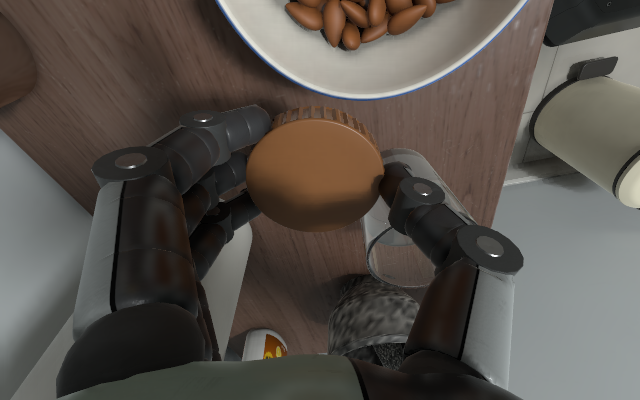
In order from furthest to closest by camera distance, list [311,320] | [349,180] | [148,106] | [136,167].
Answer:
[311,320]
[148,106]
[349,180]
[136,167]

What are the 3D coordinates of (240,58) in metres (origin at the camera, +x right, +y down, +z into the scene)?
(-0.056, -0.100, 0.186)

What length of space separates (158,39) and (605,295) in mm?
977

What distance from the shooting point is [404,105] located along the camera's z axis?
8.28 inches

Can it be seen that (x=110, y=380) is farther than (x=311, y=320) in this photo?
No

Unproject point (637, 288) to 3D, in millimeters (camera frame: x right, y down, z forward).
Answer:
(758, 211, 632)

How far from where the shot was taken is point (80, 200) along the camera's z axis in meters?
0.261

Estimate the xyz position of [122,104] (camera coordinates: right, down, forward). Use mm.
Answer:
(-152, -74, 204)

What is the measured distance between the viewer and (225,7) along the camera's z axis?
0.369 feet

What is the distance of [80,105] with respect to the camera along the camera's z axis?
0.203m

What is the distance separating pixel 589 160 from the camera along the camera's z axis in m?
0.728

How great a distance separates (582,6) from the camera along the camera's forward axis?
1.676 ft

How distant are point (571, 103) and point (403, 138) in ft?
2.988

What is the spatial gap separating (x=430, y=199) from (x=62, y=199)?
1.065ft

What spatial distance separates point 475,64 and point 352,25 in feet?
0.342

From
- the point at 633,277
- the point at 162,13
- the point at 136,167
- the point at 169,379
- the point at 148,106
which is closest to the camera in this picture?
the point at 169,379

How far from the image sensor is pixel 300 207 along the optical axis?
0.455 feet

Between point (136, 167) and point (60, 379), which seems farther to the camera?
point (136, 167)

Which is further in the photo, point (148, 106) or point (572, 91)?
point (572, 91)

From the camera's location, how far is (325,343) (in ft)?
1.587

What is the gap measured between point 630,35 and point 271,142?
3.981 feet

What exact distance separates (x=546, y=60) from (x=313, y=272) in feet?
3.208

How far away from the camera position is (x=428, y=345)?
6.4 centimetres
